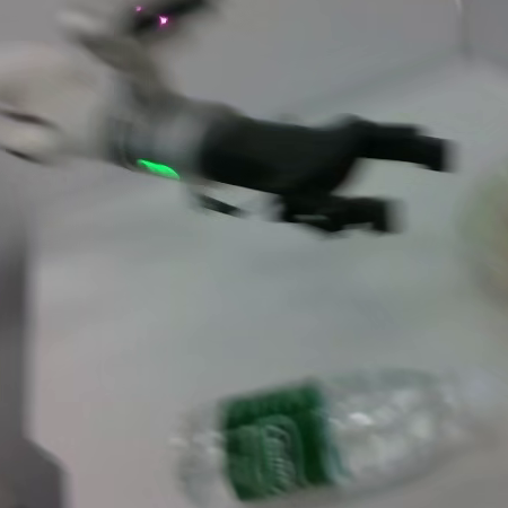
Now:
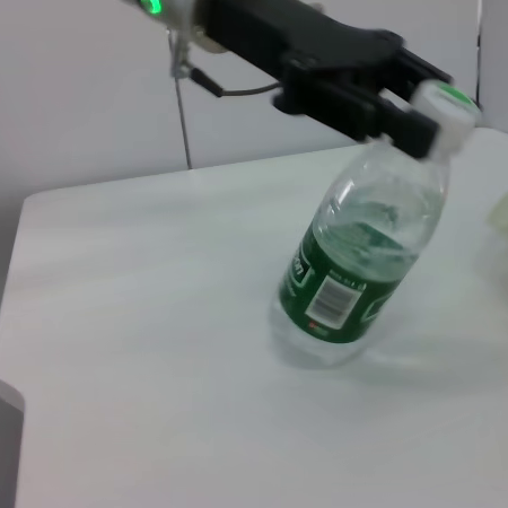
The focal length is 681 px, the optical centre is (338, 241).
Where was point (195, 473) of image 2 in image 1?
out of view
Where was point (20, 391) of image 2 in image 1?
[67, 464]
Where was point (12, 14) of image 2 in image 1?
out of view
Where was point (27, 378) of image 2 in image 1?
[69, 449]
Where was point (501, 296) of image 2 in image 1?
[481, 286]
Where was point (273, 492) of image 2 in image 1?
out of view
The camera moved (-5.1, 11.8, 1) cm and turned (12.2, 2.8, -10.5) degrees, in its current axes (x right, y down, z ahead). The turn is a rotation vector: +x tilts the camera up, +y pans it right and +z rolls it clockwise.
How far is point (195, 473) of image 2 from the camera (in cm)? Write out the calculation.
Same point in image 1: out of view, so can't triangulate
Depth ≈ 33.1 cm
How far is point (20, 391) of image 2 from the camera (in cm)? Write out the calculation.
Same point in image 1: (67, 464)
Lens distortion: small
With the camera's turn undone = (67, 464) rotated by (-12.2, -2.8, 10.5) degrees = (-55, 581)
Parallax in y = 581 − 391 = 190 px
Pixels from centre = 581 − 241 = 340 px
Depth = (focal length × move down − pixels from centre × move ahead) / parallax = (681 × 11.8 − 340 × 1) / 190 = (8035.8 − 340) / 190 = 7695.8 / 190 = 40.5 cm
